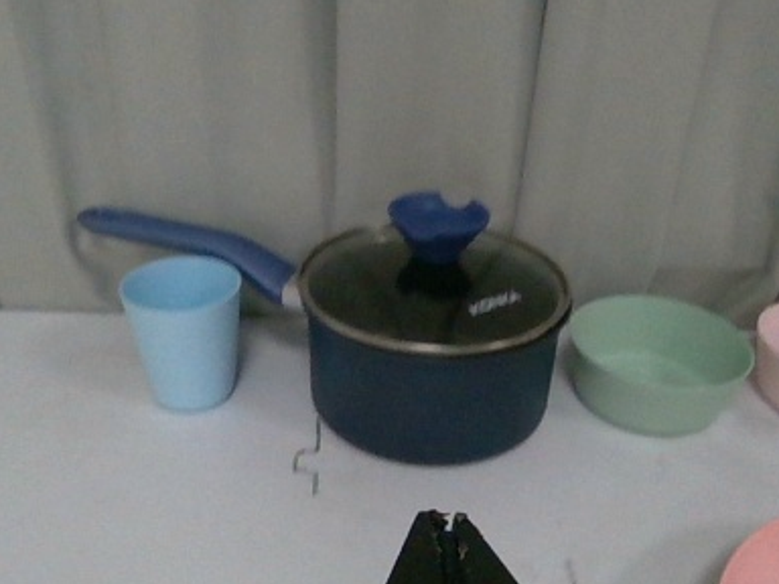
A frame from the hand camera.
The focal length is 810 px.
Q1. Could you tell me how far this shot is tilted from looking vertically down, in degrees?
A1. 61 degrees

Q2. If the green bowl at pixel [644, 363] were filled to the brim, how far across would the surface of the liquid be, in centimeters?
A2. 10.6cm

